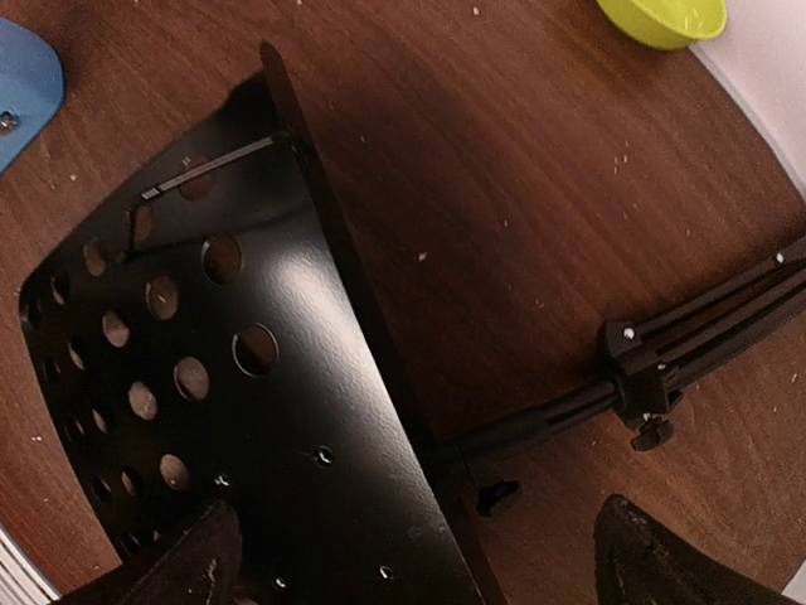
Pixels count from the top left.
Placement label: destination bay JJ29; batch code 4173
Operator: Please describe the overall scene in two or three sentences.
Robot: A black panel with rows of round holes, attached to a dark tubular stand, lies across a reddish-brown wood-grain surface. Parts of a blue object and a rounded, bowl-like object are visible along the top edge, and small pale specks are scattered over the surface. Two dark gripper fingers extend into view from the bottom edge.
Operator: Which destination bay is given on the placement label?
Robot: Bay JJ29
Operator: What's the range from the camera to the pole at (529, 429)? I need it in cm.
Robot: 21.2 cm
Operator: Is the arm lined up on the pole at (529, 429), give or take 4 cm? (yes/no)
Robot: no
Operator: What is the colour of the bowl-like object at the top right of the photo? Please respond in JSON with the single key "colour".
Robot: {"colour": "yellow-green"}
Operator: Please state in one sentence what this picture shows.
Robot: The picture shows what appears to be a black music stand with a perforated panel lying on a brown wood-grain surface, viewed from above.
